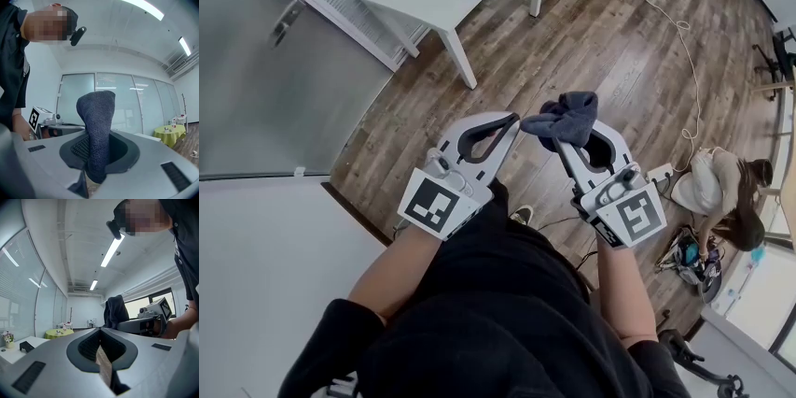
depth separation the spot at pixel 116,99 to the spot at pixel 125,67 - 31cm
shallower of the spot at pixel 150,99 and the spot at pixel 102,47 - The spot at pixel 150,99
the spot at pixel 128,130 observed depth - 115cm
distance camera to the spot at pixel 109,89 - 139cm
camera depth of the spot at pixel 83,89 - 133cm
real distance the spot at pixel 150,99 to the spot at pixel 102,47 - 238cm
